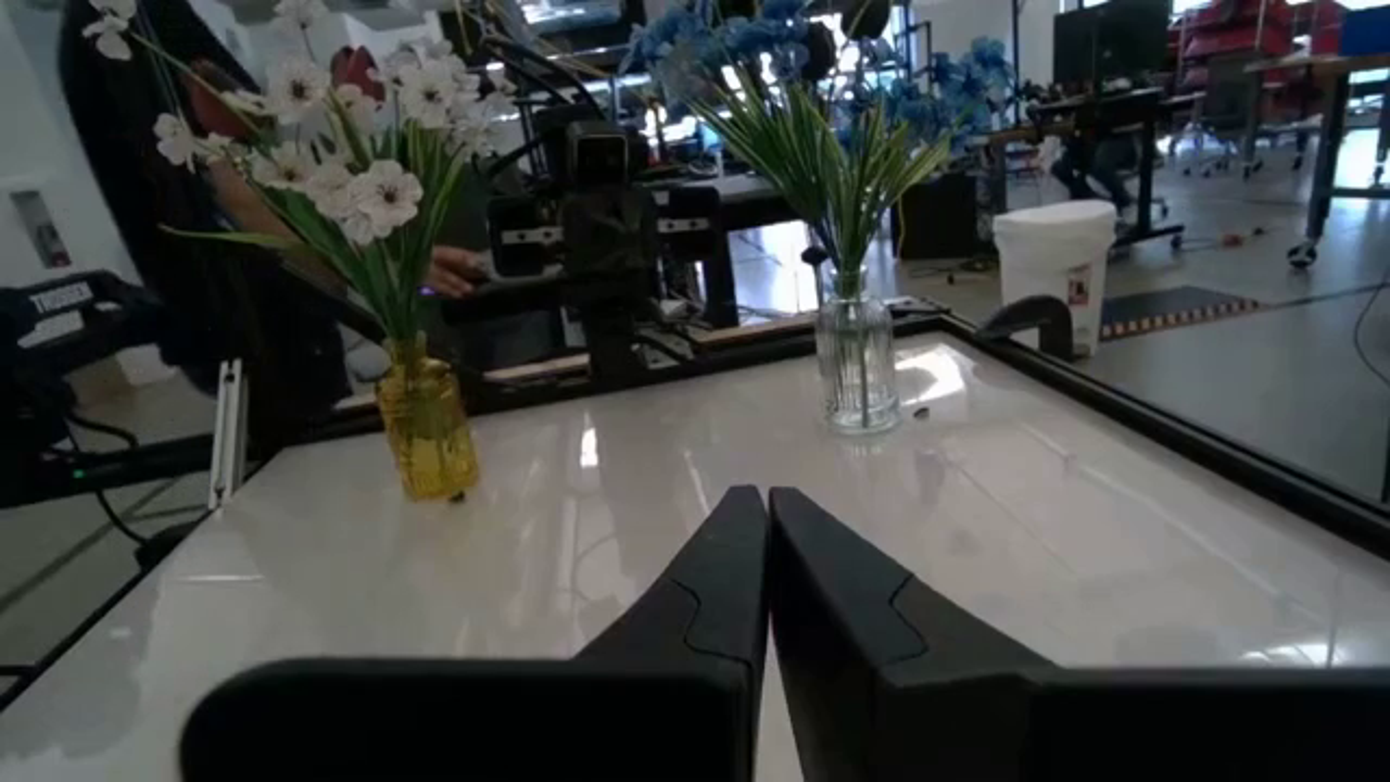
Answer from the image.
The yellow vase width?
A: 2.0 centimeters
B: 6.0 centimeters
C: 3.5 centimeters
B

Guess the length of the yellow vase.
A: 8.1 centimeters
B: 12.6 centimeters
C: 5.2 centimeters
B

